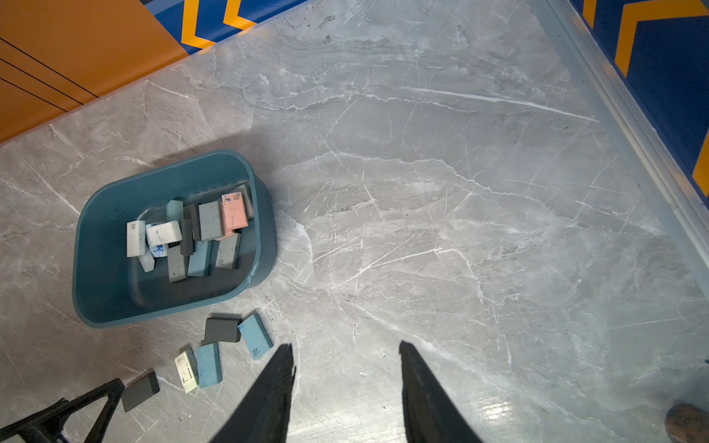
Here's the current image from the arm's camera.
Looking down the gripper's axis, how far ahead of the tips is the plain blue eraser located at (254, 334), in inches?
5.8
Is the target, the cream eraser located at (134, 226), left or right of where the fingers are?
left
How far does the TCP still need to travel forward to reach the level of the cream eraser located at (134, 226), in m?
0.226
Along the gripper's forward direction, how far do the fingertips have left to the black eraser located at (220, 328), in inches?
6.2
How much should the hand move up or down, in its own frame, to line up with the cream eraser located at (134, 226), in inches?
down 2.8
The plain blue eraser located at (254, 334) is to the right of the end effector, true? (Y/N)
N
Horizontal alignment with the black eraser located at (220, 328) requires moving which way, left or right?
left
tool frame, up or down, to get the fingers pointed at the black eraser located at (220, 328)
down
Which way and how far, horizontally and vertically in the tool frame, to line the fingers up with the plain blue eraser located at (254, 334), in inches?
left 4.5 and down 6.6
